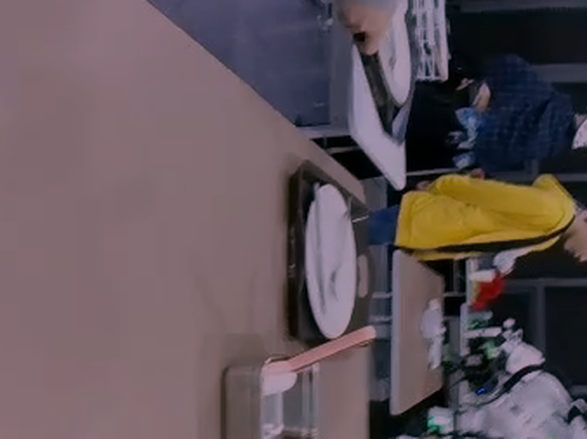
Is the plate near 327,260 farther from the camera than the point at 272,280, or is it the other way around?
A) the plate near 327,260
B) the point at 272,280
A)
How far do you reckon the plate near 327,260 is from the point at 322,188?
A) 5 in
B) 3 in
A)
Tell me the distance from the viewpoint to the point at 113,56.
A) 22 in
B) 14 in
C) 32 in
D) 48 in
A)
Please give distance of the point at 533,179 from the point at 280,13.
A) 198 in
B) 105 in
B)
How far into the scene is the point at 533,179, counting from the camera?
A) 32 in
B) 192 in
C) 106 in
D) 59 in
B)
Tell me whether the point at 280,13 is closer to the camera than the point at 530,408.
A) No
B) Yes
A)
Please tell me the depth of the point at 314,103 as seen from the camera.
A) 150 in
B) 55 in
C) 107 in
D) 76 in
A)
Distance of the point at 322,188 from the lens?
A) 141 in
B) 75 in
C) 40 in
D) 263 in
C)
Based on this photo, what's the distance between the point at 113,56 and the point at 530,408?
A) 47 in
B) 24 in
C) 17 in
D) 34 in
A)
